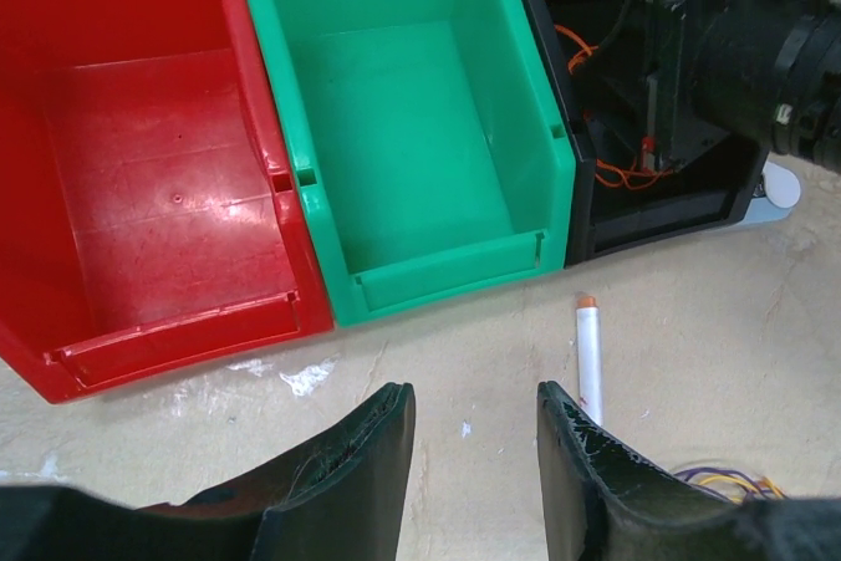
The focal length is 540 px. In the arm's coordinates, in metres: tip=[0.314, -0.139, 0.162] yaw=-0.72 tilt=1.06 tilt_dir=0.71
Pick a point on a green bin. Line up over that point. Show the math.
Green bin: pixel (433, 156)
Where the gripper would land: (421, 405)
Error right in the image ≈ 0.002 m
Error up in the image ≈ 0.142 m
Image right, in the arm's axes = (cos(yaw), sin(yaw)) = (cos(-0.72), sin(-0.72)) = (0.752, -0.659)
Image up, in the arm's axes = (-sin(yaw), cos(yaw)) = (0.659, 0.752)
Move = error right · image right + error up · image up = 0.002 · (0.752, -0.659) + 0.142 · (0.659, 0.752) = (0.095, 0.105) m
Goal = tip + move = (0.314, -0.139) + (0.095, 0.105) = (0.409, -0.034) m
Length of the move = √(0.095² + 0.105²) = 0.142 m
Already lined up (within 0.02 m)? 0.142 ≥ 0.02, so no
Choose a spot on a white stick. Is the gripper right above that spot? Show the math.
White stick: pixel (591, 394)
Where the gripper would land: (421, 405)
Error right in the image ≈ 0.097 m
Error up in the image ≈ 0.006 m
Image right, in the arm's axes = (cos(yaw), sin(yaw)) = (cos(-0.72), sin(-0.72)) = (0.752, -0.659)
Image up, in the arm's axes = (-sin(yaw), cos(yaw)) = (0.659, 0.752)
Move = error right · image right + error up · image up = 0.097 · (0.752, -0.659) + 0.006 · (0.659, 0.752) = (0.077, -0.059) m
Goal = tip + move = (0.314, -0.139) + (0.077, -0.059) = (0.391, -0.198) m
Length of the move = √(0.077² + (-0.059)²) = 0.097 m
Lined up (within 0.02 m)? 0.097 ≥ 0.02, so no
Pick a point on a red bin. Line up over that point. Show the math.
Red bin: pixel (143, 274)
Where the gripper would land: (421, 405)
Error right in the image ≈ -0.140 m
Error up in the image ≈ 0.063 m
Image right, in the arm's axes = (cos(yaw), sin(yaw)) = (cos(-0.72), sin(-0.72)) = (0.752, -0.659)
Image up, in the arm's axes = (-sin(yaw), cos(yaw)) = (0.659, 0.752)
Move = error right · image right + error up · image up = -0.140 · (0.752, -0.659) + 0.063 · (0.659, 0.752) = (-0.064, 0.140) m
Goal = tip + move = (0.314, -0.139) + (-0.064, 0.140) = (0.250, 0.001) m
Length of the move = √((-0.064)² + 0.140²) = 0.154 m
Already lined up (within 0.02 m)? 0.154 ≥ 0.02, so no
